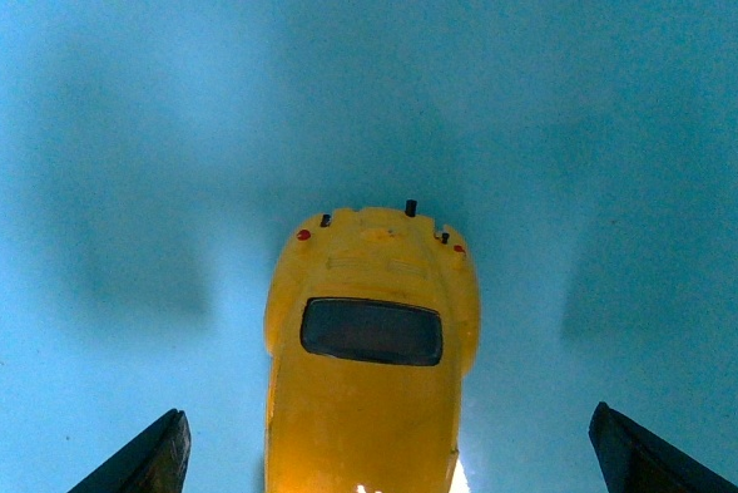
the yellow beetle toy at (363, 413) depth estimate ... 3 inches
